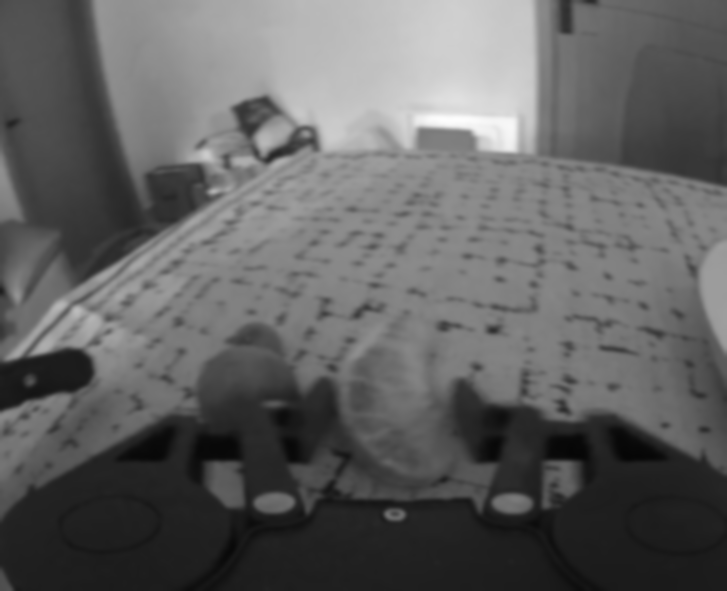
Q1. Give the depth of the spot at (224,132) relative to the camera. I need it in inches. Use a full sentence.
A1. From the lens, the spot at (224,132) is about 73.5 in away.

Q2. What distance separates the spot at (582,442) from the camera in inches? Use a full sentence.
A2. The scene depth at the spot at (582,442) is 2.9 in.

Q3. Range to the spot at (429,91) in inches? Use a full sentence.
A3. The distance from the camera to the spot at (429,91) is 59.3 in.

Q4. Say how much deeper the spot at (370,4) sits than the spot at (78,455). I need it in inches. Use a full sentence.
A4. From the viewpoint, the spot at (370,4) is farther than the spot at (78,455) by approximately 47.4 in.

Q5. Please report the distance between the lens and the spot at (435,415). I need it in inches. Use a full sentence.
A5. By my estimate, the spot at (435,415) is 5.8 in from the camera.

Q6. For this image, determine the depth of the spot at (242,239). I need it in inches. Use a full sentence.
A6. The distance between the lens and the spot at (242,239) is 12.6 in.

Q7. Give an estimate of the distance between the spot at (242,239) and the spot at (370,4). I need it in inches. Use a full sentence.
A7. The estimated distance from the spot at (370,4) to the spot at (242,239) is 61.4 in.

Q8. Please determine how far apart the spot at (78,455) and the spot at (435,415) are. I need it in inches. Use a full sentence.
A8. distance from the spot at (78,455) to the spot at (435,415) is roughly 6.9 in

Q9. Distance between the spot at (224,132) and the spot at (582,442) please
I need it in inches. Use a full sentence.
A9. As the crow flies, the spot at (224,132) to the spot at (582,442) is 83.8 in.

